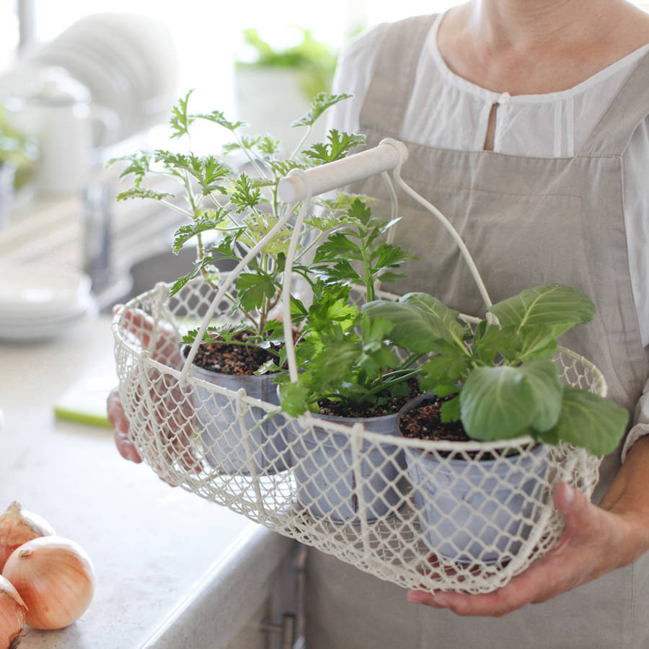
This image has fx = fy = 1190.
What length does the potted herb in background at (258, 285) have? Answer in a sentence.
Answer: A ruler laid along the potted herb in background at (258, 285) would read about 0.289 metres.
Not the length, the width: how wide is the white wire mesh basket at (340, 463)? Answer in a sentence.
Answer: Measured across, the white wire mesh basket at (340, 463) comes to 0.359 metres.
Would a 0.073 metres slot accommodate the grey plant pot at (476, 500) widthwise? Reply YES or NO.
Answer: NO
